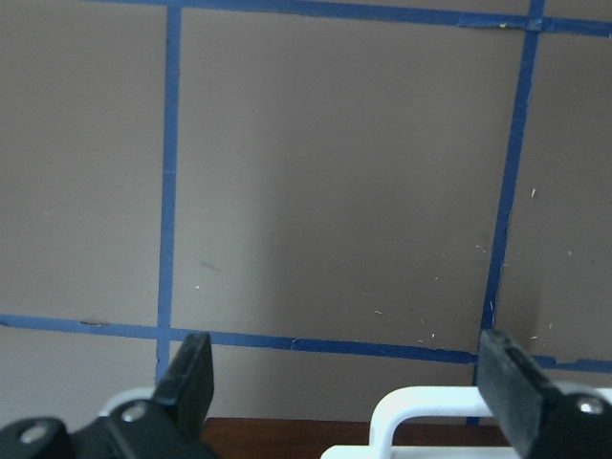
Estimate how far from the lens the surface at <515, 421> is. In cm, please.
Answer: 11.5cm
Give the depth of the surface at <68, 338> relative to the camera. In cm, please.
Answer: 34.0cm
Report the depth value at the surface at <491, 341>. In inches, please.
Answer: 5.2in
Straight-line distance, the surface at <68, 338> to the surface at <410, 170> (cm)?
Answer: 28.6cm
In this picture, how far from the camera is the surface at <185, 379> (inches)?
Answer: 4.5in
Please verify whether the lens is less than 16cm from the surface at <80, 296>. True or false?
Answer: False
